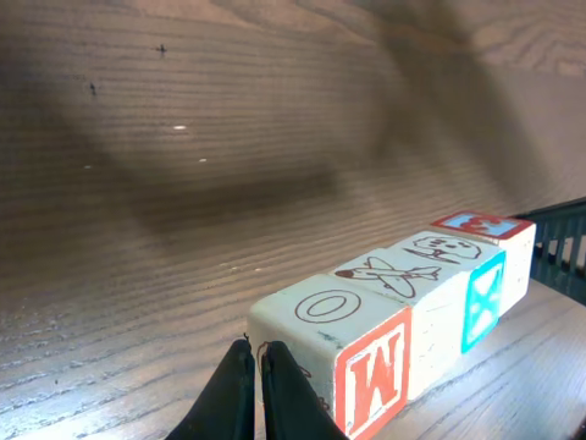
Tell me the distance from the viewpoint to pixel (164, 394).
Approximately 15.9 cm.
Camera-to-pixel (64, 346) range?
Approximately 13.6 cm.
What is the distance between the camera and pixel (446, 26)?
Approximately 34.5 cm.
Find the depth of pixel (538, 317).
Approximately 40.5 cm.
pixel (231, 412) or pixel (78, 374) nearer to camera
Pixel (231, 412).
